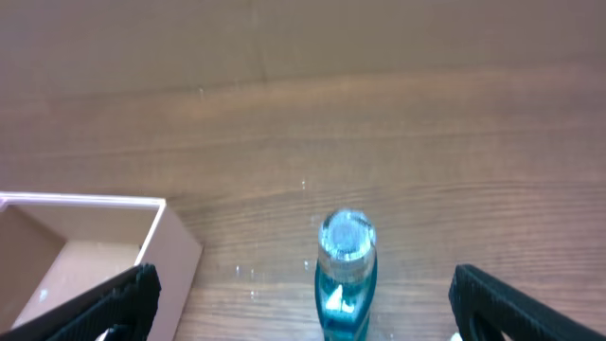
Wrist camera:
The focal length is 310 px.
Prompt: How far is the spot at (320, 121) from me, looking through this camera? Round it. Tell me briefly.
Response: In camera coordinates, the spot at (320, 121) has a depth of 19 in.

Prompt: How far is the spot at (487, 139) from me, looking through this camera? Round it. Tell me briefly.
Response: In camera coordinates, the spot at (487, 139) has a depth of 16 in.

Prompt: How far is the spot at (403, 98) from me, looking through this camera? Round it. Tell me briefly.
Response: In camera coordinates, the spot at (403, 98) has a depth of 19 in.

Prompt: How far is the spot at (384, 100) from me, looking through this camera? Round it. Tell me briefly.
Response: In camera coordinates, the spot at (384, 100) has a depth of 19 in.

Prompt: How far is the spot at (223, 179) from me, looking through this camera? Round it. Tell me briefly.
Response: In camera coordinates, the spot at (223, 179) has a depth of 17 in.

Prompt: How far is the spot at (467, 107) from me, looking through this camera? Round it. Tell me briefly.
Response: In camera coordinates, the spot at (467, 107) has a depth of 18 in.

